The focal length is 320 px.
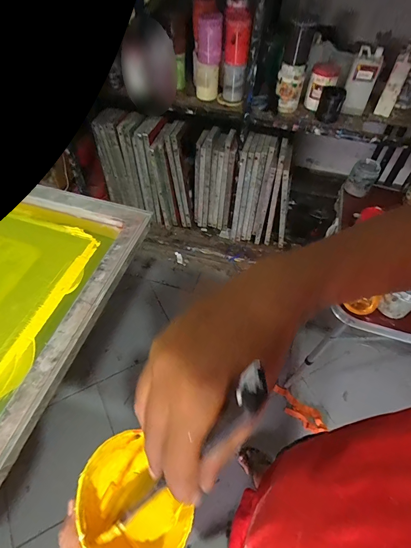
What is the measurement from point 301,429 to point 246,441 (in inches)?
9.15

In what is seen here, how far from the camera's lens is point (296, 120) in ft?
4.053

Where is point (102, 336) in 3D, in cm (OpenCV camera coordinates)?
(-48.7, 29.5, 151.0)

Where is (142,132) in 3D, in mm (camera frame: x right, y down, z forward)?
(-265, -590, 1335)

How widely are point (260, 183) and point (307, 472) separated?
1260 mm

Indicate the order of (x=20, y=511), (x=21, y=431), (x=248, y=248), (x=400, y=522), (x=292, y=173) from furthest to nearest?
1. (x=292, y=173)
2. (x=248, y=248)
3. (x=20, y=511)
4. (x=21, y=431)
5. (x=400, y=522)

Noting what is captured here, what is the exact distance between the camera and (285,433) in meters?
1.254

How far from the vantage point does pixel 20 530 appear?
1.103 meters

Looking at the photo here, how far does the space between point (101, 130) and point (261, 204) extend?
0.787 m

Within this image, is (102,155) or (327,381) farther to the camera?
(102,155)

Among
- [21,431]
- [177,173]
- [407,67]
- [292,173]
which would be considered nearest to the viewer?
[21,431]

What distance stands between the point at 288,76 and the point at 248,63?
0.495ft

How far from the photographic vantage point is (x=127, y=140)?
55.08 inches

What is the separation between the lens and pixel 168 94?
4.107 feet

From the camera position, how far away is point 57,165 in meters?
1.694

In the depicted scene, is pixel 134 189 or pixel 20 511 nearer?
pixel 20 511

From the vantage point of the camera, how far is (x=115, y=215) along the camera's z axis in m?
0.631

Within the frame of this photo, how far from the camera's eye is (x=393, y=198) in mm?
1060

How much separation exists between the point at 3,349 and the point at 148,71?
45.19 inches

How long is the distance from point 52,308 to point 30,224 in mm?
209

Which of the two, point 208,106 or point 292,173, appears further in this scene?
point 292,173

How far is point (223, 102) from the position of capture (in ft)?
4.138

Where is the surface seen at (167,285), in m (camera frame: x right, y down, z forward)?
(-0.205, 0.061, 1.728)
